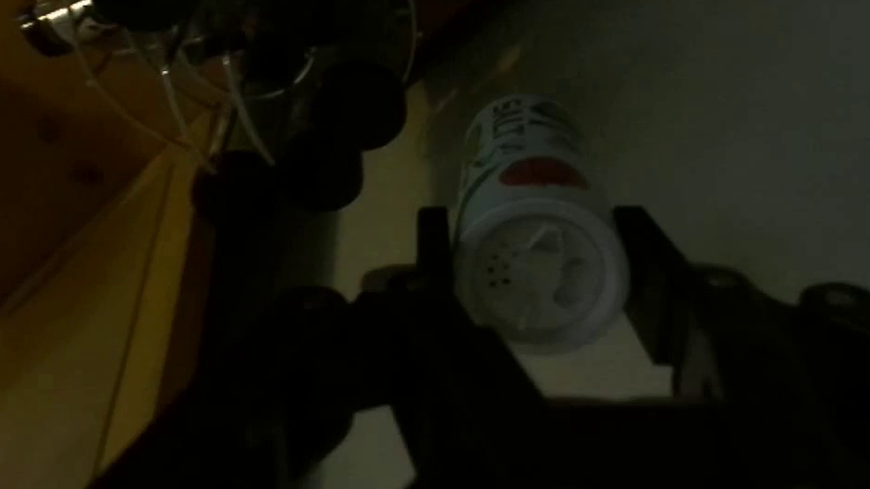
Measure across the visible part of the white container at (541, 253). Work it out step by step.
Actual size ≈ 3.6 cm
Edges: (457, 224), (612, 224)
Size in the image = 612 - 457 = 155 px
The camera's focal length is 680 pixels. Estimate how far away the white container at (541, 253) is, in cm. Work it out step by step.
Depth = focal length · actual size / size in the image = 680 · 3.6 / 155 = 15.8 cm
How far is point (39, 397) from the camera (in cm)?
48.4
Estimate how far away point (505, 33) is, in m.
0.515
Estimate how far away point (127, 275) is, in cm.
49.7
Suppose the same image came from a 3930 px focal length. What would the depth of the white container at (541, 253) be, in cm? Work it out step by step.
Depth = focal length · actual size / size in the image = 3930 · 3.6 / 155 = 91.3 cm
